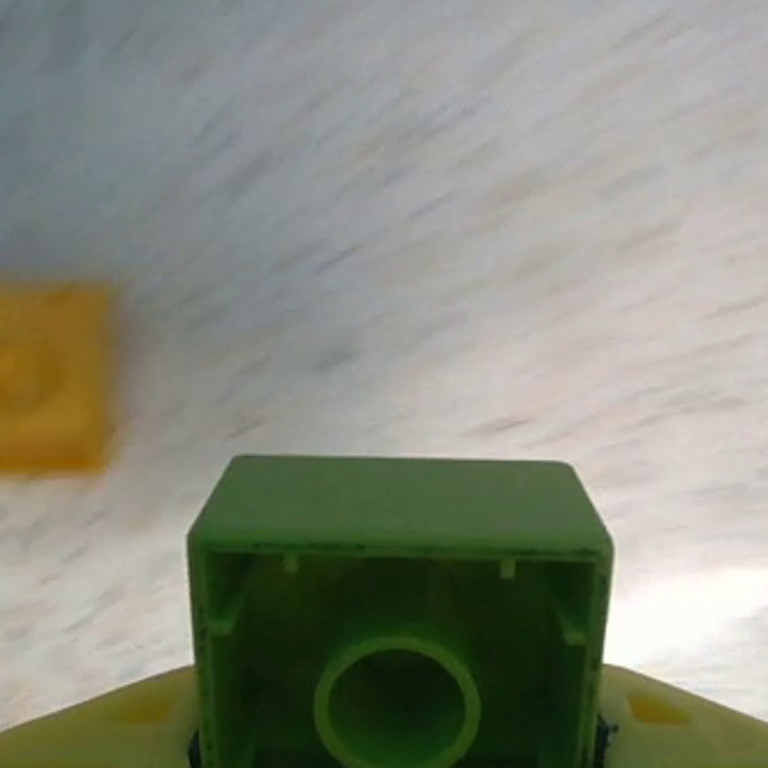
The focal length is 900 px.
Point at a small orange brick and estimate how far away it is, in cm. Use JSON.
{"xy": [5, 364], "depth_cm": 14.4}
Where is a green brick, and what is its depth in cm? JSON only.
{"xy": [401, 611], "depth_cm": 7.2}
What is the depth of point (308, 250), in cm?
15.9
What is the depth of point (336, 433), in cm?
16.3
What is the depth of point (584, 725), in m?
0.073
